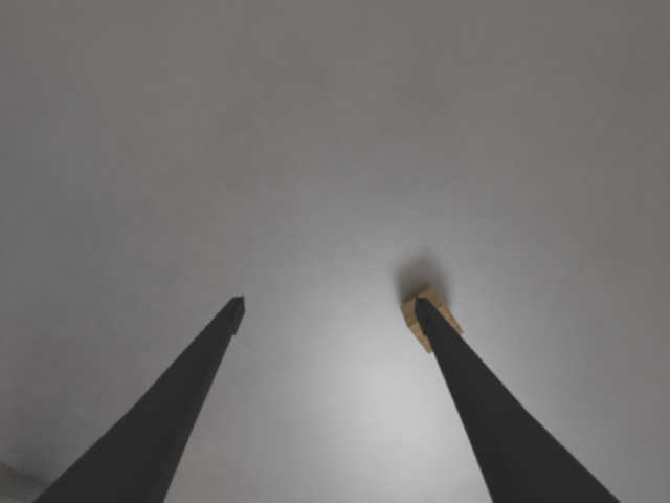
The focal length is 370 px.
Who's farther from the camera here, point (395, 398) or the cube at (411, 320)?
Point (395, 398)
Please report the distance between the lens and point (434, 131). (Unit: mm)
Approximately 280 mm
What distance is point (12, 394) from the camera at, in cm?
Approximately 35.6 cm
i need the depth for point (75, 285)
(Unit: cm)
Approximately 31.7 cm
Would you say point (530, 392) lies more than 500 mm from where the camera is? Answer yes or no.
No
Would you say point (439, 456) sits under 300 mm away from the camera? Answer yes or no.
No
